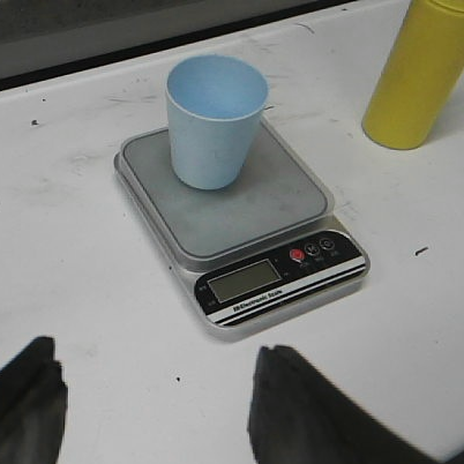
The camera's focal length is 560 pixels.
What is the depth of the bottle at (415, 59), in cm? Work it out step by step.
Actual span ≈ 6.2 cm
Edge pixels: (393, 47), (456, 81)
Apparent span = √((456 − 393)² + (81 − 47)²) = 72 px
Distance from the camera = focal length × actual span / apparent span = 560 × 6.2 / 72 = 48.2 cm
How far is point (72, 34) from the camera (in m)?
0.574
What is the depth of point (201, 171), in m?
0.438
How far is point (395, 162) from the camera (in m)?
0.547
